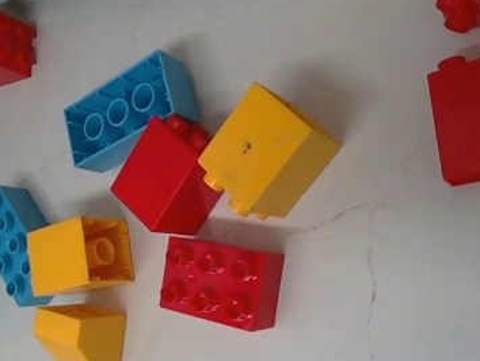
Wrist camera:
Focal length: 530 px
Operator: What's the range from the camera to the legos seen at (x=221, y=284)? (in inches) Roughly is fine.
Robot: 9
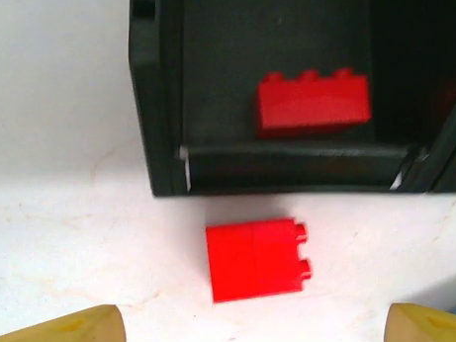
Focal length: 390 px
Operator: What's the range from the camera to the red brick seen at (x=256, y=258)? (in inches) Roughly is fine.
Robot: 6
